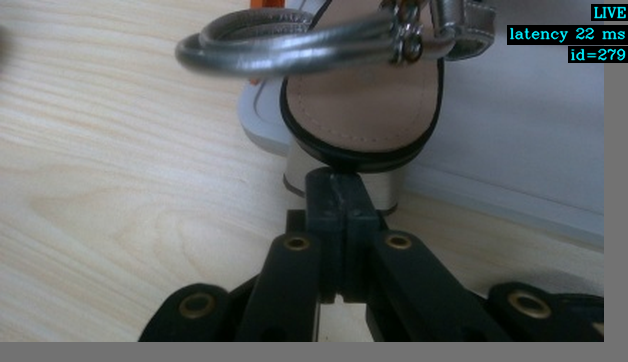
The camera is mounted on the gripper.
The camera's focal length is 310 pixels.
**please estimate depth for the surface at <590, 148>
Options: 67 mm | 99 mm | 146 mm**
146 mm

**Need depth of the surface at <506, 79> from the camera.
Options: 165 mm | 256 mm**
165 mm

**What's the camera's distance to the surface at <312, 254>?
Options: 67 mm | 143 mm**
67 mm

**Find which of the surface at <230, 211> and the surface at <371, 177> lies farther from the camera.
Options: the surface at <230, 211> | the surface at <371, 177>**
the surface at <230, 211>

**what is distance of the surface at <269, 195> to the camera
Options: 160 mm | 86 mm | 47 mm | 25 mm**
160 mm

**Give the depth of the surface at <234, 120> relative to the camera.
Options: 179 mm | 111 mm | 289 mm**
179 mm

